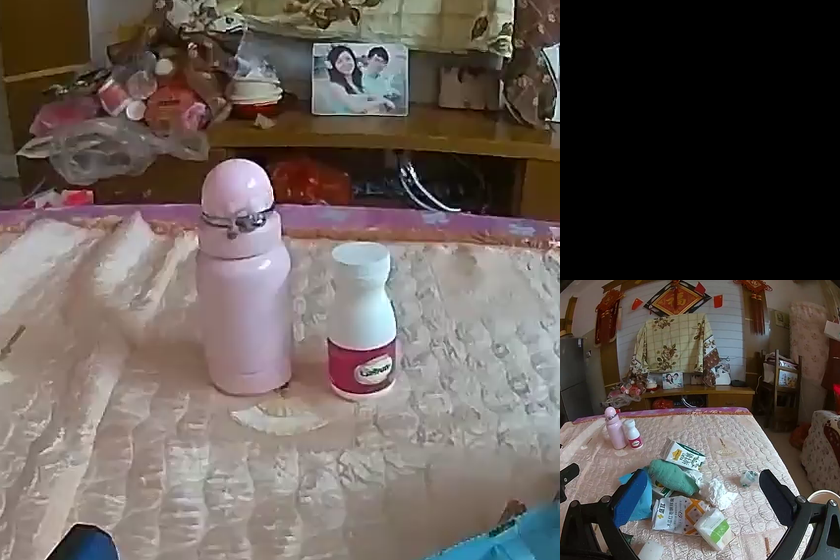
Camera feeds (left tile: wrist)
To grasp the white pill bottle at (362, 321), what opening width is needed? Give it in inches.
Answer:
Roughly 1.8 inches.
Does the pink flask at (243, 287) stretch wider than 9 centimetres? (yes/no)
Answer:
no
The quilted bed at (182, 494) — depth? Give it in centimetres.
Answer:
The camera is 35.0 centimetres from the quilted bed at (182, 494).
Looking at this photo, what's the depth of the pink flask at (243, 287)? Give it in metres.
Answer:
I'd say 0.384 metres.
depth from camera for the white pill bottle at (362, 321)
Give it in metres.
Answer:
The white pill bottle at (362, 321) sits about 0.400 metres away.
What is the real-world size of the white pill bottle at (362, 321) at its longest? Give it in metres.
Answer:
I'd guess 0.107 metres.
